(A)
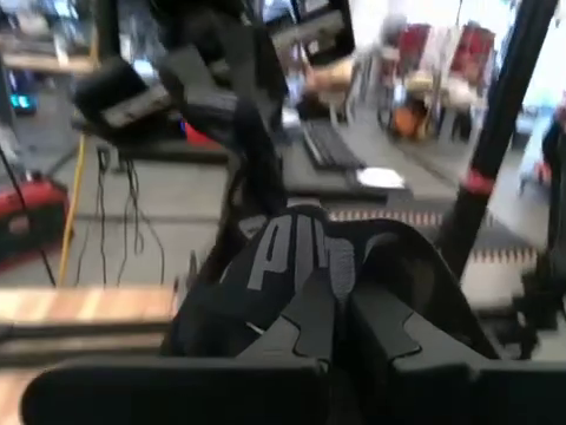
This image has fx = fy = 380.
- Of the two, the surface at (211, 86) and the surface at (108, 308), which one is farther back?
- Probably the surface at (108, 308).
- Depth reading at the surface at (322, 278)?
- The camera is 9.2 cm from the surface at (322, 278).
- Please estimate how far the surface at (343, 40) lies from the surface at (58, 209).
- Close to 219.0 cm.
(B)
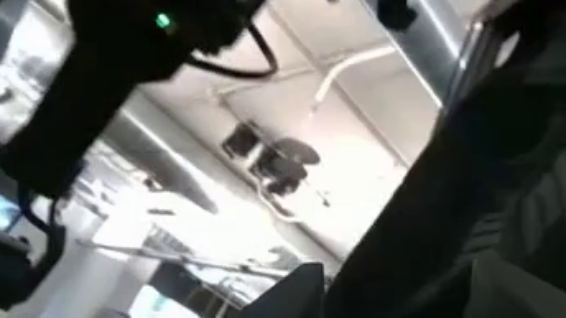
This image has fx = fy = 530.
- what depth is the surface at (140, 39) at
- Depth: 27.1 cm.
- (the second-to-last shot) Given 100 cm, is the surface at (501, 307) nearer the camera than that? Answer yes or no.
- Yes
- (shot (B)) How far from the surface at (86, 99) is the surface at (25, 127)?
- Looks like 5.7 cm.
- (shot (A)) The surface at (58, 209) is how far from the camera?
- Approximately 207.3 cm.
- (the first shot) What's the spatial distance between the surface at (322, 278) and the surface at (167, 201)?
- I'd say 301.1 cm.
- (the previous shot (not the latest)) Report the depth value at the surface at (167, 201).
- About 297.0 cm from the camera.
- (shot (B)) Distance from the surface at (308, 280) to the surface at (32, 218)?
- Around 32.3 cm.
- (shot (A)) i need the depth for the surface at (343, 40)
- Approximately 26.1 cm.
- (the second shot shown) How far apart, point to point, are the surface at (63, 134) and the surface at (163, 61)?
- roughly 8.3 cm
